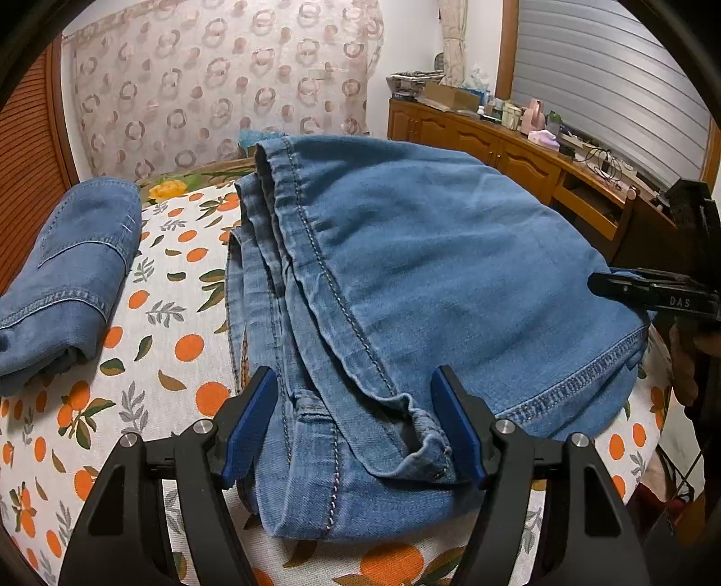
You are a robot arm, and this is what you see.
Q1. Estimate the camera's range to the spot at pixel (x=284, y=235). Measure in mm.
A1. 138

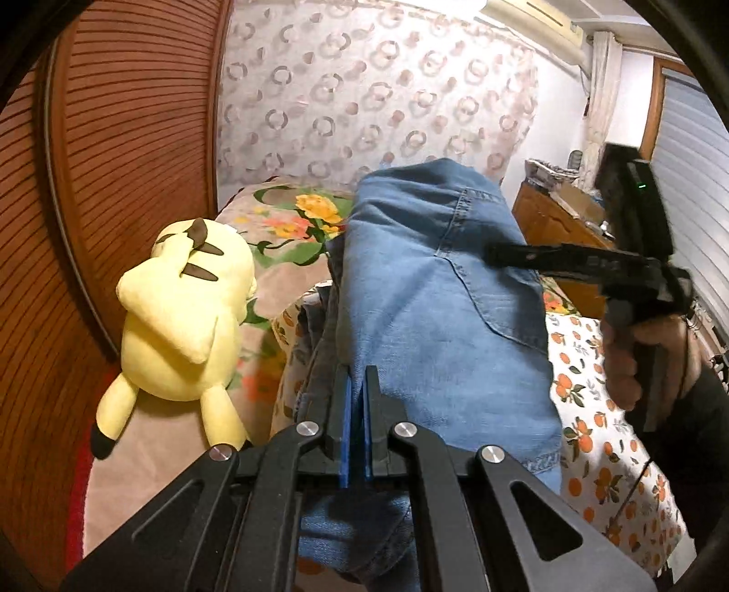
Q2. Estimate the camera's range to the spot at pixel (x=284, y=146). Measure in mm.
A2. 1596

